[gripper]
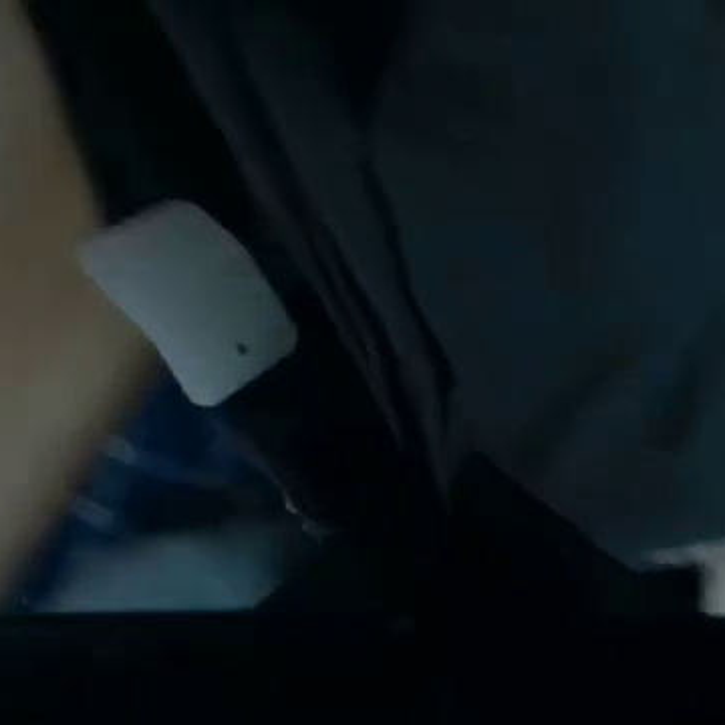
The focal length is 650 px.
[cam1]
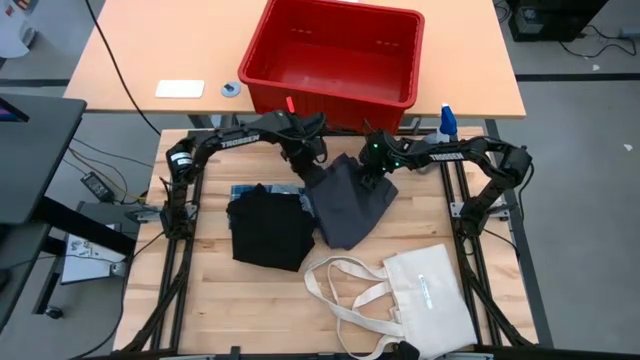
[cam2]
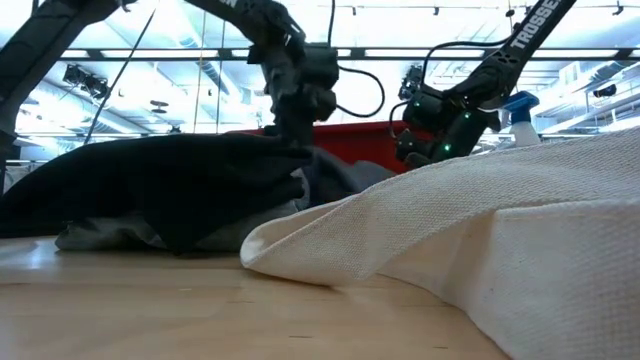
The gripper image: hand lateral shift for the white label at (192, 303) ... Left 64 mm
